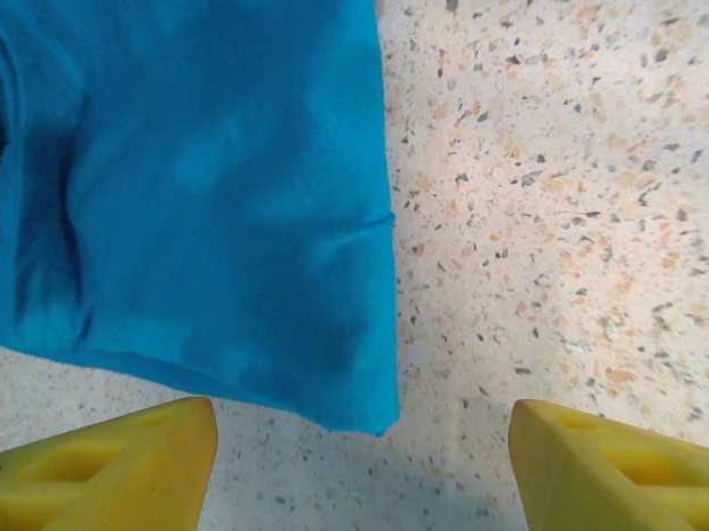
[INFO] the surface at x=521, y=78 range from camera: 111 millimetres
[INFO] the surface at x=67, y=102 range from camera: 188 millimetres
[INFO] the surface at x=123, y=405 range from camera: 231 millimetres
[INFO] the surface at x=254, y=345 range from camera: 161 millimetres
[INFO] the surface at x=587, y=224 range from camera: 112 millimetres
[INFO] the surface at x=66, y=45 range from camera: 181 millimetres
